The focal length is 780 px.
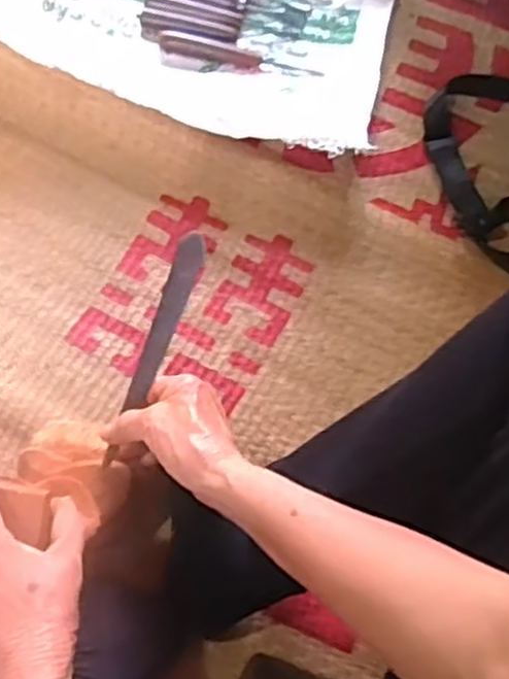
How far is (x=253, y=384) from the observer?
2.381 feet

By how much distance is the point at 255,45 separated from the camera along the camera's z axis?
803 millimetres

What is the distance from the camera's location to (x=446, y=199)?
0.79 m

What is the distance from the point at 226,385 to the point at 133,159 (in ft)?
0.80

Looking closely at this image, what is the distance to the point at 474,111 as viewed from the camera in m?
0.81

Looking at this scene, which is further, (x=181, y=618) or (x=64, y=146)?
(x=64, y=146)

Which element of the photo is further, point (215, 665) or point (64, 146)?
point (64, 146)

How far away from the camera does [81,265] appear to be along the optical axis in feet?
2.40

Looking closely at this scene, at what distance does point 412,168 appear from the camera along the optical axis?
79.1 centimetres

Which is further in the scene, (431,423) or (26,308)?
(26,308)

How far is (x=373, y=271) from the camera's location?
770 mm

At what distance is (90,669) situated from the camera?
2.010 ft

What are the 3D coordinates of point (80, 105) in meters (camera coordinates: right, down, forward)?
(-0.176, -0.238, 0.752)

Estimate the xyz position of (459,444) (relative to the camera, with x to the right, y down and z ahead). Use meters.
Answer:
(0.121, 0.061, 0.503)

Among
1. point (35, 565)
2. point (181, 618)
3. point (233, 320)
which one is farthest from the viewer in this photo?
point (233, 320)

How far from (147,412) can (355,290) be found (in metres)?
0.27

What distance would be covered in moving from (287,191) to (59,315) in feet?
0.84

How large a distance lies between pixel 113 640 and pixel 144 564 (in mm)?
60

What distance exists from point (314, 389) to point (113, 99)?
33.9 cm

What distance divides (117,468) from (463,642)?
11.37 inches

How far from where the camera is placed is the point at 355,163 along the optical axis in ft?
2.59

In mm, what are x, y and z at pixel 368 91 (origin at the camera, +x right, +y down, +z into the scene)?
(112, -250, 776)

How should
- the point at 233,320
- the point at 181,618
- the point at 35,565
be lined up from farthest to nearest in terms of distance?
1. the point at 233,320
2. the point at 181,618
3. the point at 35,565
